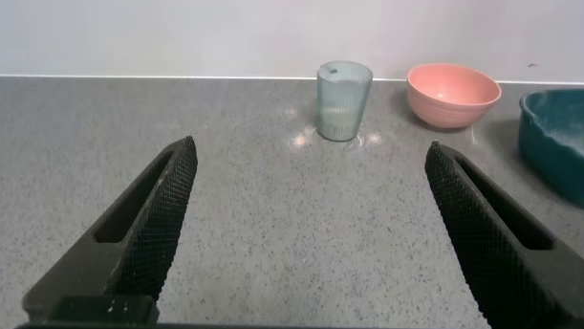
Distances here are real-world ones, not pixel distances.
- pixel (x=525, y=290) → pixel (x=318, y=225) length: 32 cm.
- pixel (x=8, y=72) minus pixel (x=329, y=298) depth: 37 cm.
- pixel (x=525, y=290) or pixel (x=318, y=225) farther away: Pixel (x=318, y=225).
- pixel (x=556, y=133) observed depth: 51 cm.
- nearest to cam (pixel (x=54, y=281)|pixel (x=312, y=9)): Pixel (x=54, y=281).
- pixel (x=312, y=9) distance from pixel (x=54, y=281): 63 cm.
